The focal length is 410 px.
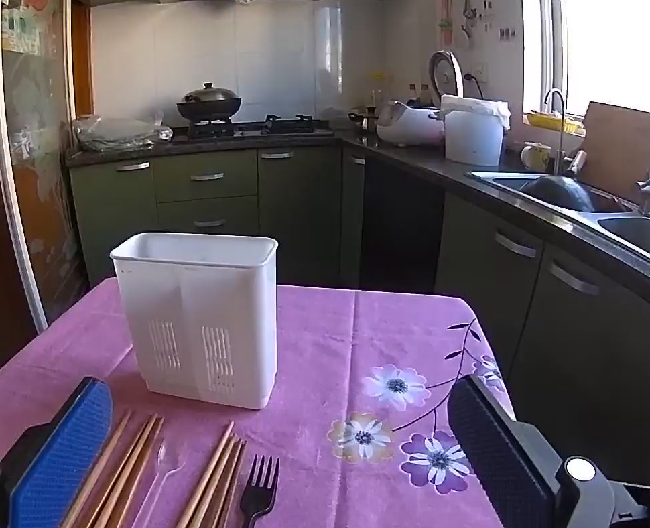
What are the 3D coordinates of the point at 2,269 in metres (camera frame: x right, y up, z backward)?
(-1.119, -0.014, -1.122)

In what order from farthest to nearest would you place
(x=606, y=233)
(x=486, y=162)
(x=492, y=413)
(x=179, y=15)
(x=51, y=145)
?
(x=179, y=15) > (x=51, y=145) > (x=486, y=162) > (x=606, y=233) > (x=492, y=413)

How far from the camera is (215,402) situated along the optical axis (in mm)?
379

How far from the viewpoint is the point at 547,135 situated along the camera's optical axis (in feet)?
4.275

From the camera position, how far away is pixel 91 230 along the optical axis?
5.564 feet

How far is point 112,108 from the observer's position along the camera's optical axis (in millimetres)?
1953

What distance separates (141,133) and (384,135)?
108.8 centimetres

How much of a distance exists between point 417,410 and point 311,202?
5.320 feet

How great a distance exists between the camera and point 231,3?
75.96 inches

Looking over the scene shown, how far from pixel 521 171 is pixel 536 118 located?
12.72 inches

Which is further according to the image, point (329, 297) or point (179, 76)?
point (179, 76)

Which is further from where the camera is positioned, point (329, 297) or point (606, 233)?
point (606, 233)

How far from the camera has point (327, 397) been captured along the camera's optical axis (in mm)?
402

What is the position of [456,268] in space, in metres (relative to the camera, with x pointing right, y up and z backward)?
(0.357, -0.011, -1.078)

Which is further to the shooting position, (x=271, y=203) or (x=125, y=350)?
(x=271, y=203)

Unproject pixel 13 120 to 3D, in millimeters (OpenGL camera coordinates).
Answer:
(-1052, 506, -1057)

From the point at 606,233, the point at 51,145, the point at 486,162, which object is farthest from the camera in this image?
the point at 51,145

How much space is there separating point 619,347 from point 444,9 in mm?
1819

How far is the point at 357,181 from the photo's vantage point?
172.9cm

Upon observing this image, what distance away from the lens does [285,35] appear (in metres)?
2.090

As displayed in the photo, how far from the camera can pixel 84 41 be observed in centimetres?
169.9

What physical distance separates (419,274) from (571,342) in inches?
25.97

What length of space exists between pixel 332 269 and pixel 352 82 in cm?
112.7
